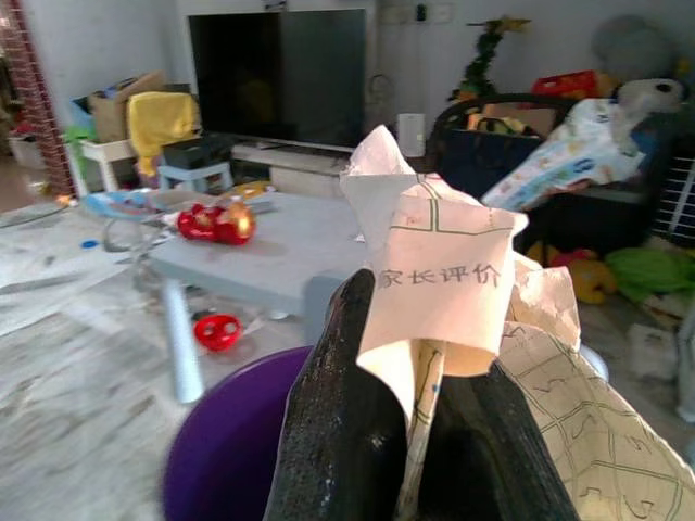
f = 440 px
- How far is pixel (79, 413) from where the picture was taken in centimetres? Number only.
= 119.1
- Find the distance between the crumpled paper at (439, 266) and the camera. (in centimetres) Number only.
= 6.6
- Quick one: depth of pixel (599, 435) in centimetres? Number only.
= 9.2
